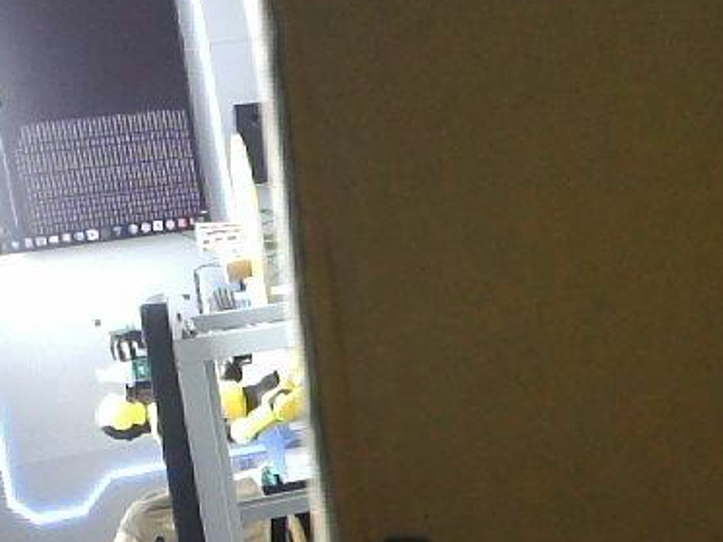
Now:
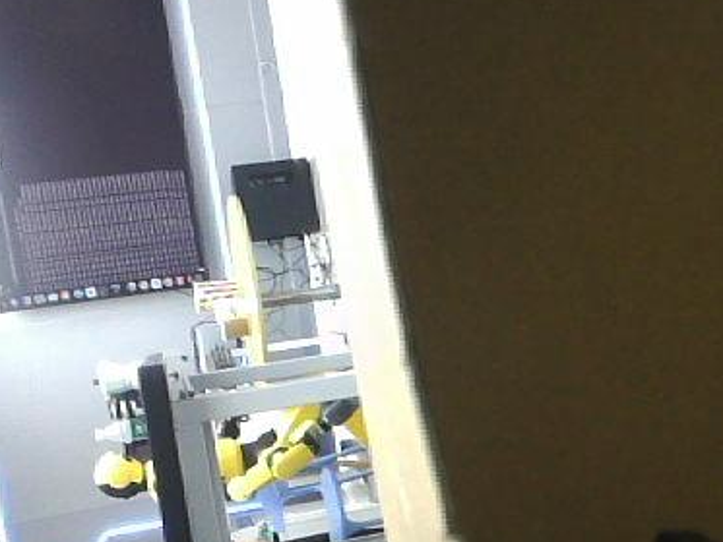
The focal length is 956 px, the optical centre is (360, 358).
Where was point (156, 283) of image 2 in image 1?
[158, 225]
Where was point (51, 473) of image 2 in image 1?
[54, 416]
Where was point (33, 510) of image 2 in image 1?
[36, 452]
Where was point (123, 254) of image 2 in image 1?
[124, 196]
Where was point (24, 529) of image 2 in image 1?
[26, 471]
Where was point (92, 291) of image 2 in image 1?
[93, 233]
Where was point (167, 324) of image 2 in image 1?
[170, 265]
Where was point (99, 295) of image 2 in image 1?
[101, 237]
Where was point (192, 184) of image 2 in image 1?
[194, 124]
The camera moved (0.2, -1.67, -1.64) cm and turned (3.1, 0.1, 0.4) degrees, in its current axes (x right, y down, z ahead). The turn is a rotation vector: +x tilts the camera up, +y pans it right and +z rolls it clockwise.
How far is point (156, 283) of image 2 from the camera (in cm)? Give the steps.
In image 1: (158, 225)
Lens distortion: small
Corrected for the turn = (158, 225) rotated by (-3.1, -0.1, -0.4) degrees = (157, 279)
Parallax in y = 279 - 283 = -4 px, too small to triangulate
Depth by eye: about 464.5 cm
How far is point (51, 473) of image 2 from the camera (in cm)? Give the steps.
In image 1: (54, 416)
Lens distortion: small
Corrected for the turn = (54, 416) rotated by (-3.1, -0.1, -0.4) degrees = (51, 470)
Parallax in y = 470 - 473 = -3 px, too small to triangulate
Depth by eye: about 467.6 cm
